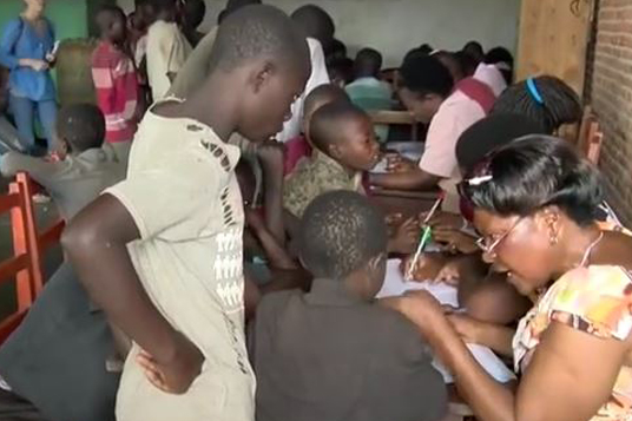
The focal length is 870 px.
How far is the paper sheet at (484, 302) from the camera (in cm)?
209.2
